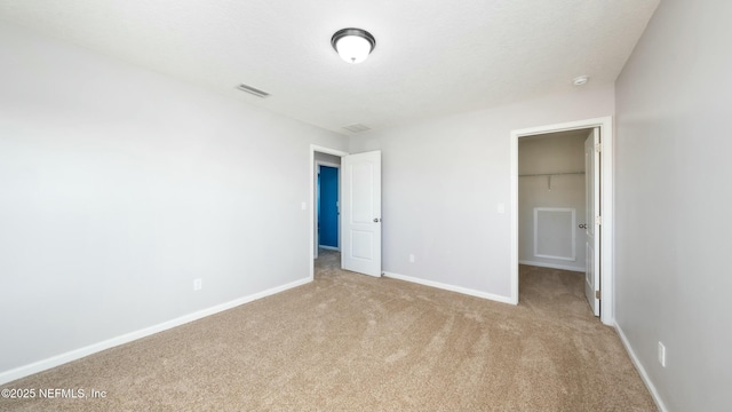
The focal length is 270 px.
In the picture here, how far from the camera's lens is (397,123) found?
404 cm

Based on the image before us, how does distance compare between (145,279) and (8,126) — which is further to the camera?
(145,279)

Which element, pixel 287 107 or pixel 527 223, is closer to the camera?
pixel 287 107

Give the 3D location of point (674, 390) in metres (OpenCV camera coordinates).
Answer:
(1.66, 0.99, 1.43)

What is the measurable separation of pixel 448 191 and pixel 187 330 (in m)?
3.39

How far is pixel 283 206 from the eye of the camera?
12.1ft

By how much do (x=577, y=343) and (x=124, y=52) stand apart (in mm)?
4474

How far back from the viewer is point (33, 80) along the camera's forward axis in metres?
1.92

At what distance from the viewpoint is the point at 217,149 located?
297cm

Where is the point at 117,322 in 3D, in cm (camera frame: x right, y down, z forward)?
(-215, 100, 229)

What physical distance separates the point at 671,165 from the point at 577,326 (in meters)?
1.79

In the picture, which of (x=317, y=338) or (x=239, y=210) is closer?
(x=317, y=338)

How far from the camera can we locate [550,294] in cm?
347

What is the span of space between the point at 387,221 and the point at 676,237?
3.20 meters

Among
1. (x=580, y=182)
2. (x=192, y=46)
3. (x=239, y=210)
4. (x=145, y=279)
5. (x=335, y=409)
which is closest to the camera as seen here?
(x=335, y=409)

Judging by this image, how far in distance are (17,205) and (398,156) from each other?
384 cm

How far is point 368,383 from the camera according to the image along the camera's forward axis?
180cm

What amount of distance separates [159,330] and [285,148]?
8.03 feet

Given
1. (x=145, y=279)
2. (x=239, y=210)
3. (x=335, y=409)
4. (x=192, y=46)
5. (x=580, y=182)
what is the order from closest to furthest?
(x=335, y=409)
(x=192, y=46)
(x=145, y=279)
(x=239, y=210)
(x=580, y=182)

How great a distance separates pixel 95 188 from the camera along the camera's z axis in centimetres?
218

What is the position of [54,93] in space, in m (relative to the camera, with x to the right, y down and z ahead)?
(-2.34, -0.85, 2.00)

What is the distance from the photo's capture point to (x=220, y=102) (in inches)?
117

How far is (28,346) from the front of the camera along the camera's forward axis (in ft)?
6.26
